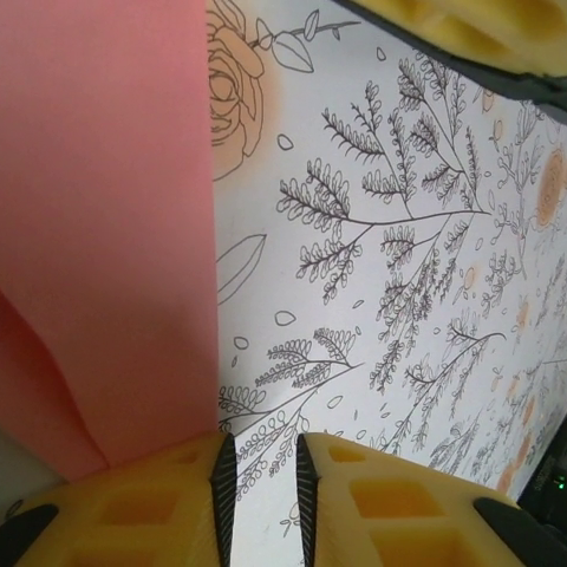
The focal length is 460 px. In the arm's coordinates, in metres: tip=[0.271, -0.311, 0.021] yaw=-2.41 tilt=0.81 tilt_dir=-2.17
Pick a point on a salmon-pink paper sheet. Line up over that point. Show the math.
Salmon-pink paper sheet: pixel (45, 124)
Spot straight below the gripper: (238, 436)
Error right in the picture ≈ -0.033 m
Error up in the picture ≈ 0.063 m
Picture right, in the arm's axes = (cos(yaw), sin(yaw)) = (cos(-2.41), sin(-2.41)) = (-0.744, -0.668)
Picture up, in the arm's axes = (-sin(yaw), cos(yaw)) = (0.668, -0.744)
Move = error right * picture right + error up * picture up = -0.033 * (-0.744, -0.668) + 0.063 * (0.668, -0.744) = (0.067, -0.025) m
Target = tip + move = (0.271, -0.311) + (0.067, -0.025) = (0.338, -0.336) m
Length of the move = sqrt(0.067^2 + (-0.025)^2) = 0.072 m
Lined up to begin with (within 0.02 m)? 0.072 >= 0.02, so no
